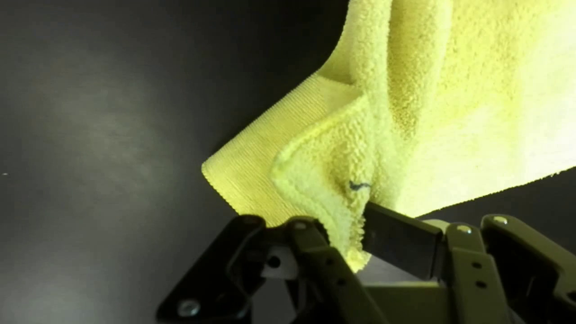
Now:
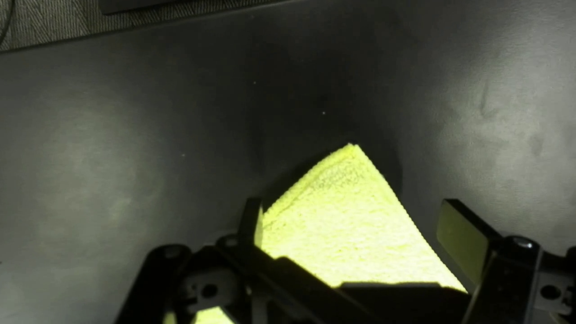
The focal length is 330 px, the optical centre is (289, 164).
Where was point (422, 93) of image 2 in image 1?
out of view
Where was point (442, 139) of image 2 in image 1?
out of view
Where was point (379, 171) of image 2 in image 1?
out of view
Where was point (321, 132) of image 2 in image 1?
out of view
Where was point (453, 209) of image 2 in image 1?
on the gripper
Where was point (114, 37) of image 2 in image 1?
out of view
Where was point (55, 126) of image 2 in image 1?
out of view
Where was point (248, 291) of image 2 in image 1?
on the gripper
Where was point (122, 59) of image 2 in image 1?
out of view
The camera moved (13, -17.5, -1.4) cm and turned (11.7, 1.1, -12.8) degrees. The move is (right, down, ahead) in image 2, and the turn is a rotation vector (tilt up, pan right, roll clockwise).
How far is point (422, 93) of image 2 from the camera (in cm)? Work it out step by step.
Match in image 1: out of view, so can't triangulate
Estimated depth ~ 16.7 cm
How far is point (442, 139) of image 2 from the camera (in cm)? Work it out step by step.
Match in image 1: out of view, so can't triangulate
Estimated depth ~ 17.3 cm
